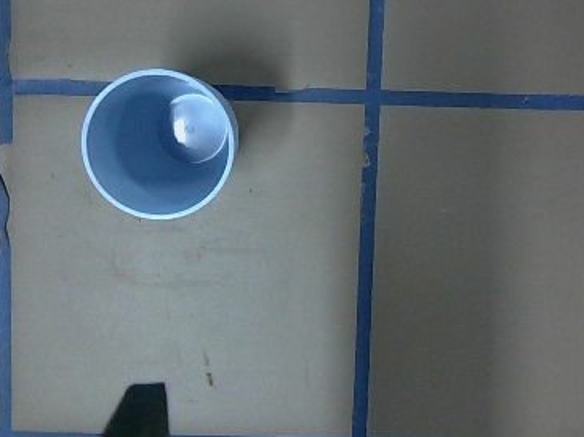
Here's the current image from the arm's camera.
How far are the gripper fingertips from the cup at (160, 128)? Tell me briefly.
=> 13.9 inches from the fingertips.
